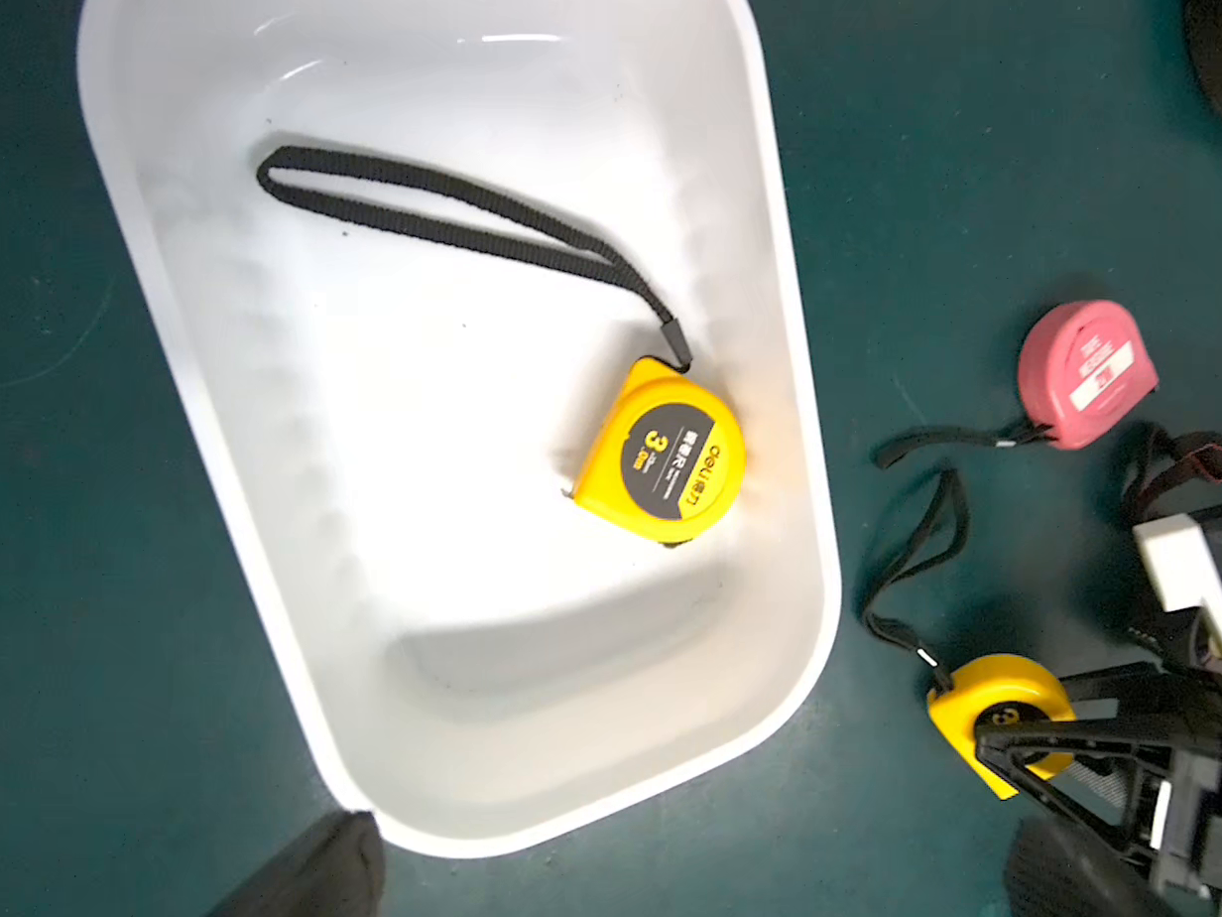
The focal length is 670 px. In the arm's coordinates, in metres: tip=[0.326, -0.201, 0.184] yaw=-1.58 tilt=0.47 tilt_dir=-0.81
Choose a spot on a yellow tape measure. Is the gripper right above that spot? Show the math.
Yellow tape measure: pixel (992, 702)
Spot straight below the gripper: (545, 554)
Offset right in the image: about 0.195 m
Offset up in the image: about -0.076 m
Image right, in the arm's axes = (cos(yaw), sin(yaw)) = (cos(-1.58), sin(-1.58)) = (-0.009, -1.000)
Image up, in the arm's axes = (-sin(yaw), cos(yaw)) = (1.000, -0.009)
Move = offset right * image right + offset up * image up = 0.195 * (-0.009, -1.000) + (-0.076) * (1.000, -0.009) = (-0.078, -0.194) m
New position = tip + move = (0.326, -0.201) + (-0.078, -0.194) = (0.248, -0.395) m
Distance to move = sqrt((-0.078)^2 + (-0.194)^2) = 0.209 m
Lined up (within 0.02 m)? 0.209 >= 0.02, so no
